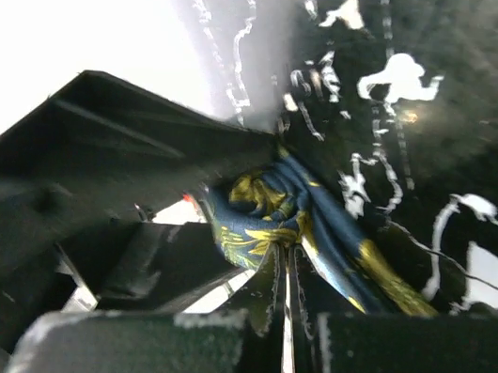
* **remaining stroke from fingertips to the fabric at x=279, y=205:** 1.2 centimetres.
